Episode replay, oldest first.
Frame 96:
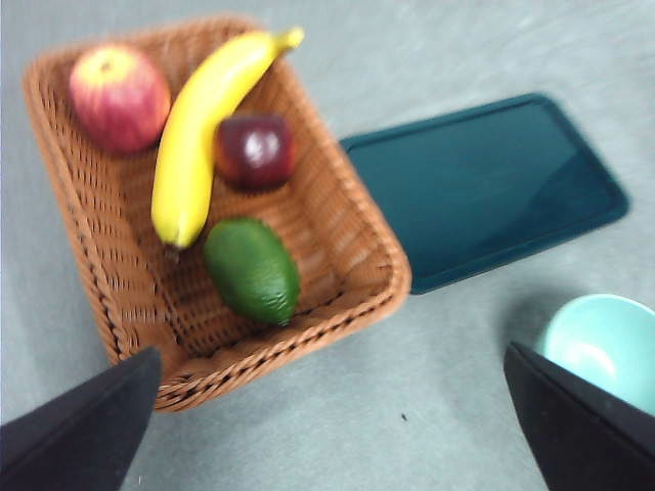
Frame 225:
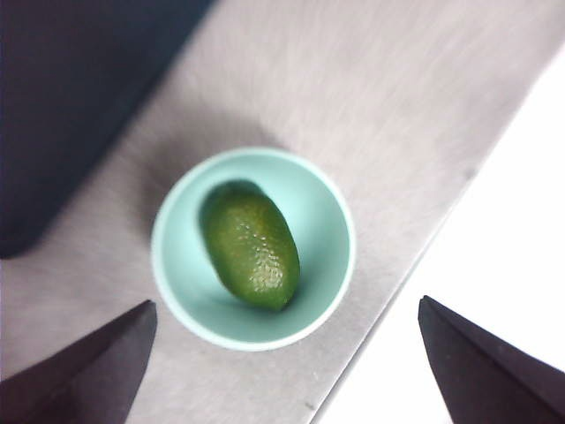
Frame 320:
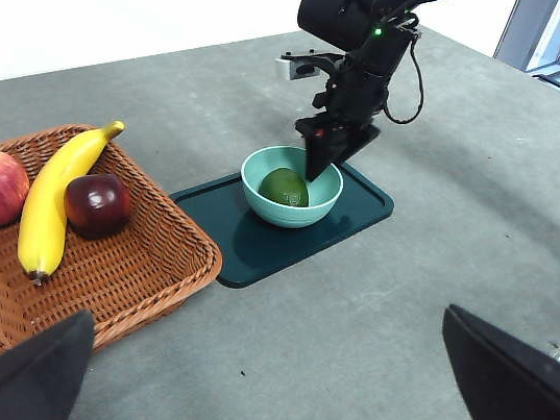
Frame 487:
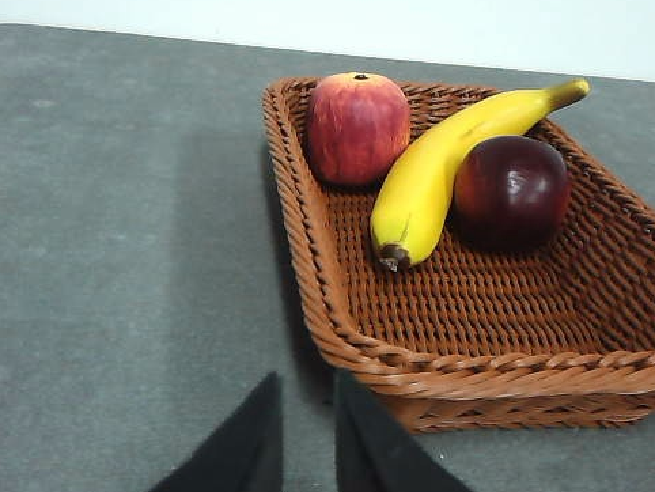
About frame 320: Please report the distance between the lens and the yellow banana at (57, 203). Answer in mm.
Around 484 mm.

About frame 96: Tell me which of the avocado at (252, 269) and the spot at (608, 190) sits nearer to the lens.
The avocado at (252, 269), by the look of it.

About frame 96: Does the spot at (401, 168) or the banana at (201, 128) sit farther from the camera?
I'd go with the spot at (401, 168).

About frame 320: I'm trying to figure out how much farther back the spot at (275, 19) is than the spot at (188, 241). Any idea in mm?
I'd say 555 mm.

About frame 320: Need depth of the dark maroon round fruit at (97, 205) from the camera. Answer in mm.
Maybe 471 mm.

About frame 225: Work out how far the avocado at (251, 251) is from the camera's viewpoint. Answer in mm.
The depth is 244 mm.

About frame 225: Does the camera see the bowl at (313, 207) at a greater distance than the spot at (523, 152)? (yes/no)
no

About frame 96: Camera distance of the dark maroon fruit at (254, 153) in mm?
I'd say 342 mm.

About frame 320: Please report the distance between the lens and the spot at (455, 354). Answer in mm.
The camera is 114 mm from the spot at (455, 354).

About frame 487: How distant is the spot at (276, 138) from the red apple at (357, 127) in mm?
The distance is about 56 mm.

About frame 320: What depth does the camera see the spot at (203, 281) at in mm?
Depth: 416 mm.

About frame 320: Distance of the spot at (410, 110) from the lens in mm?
I'd estimate 844 mm.

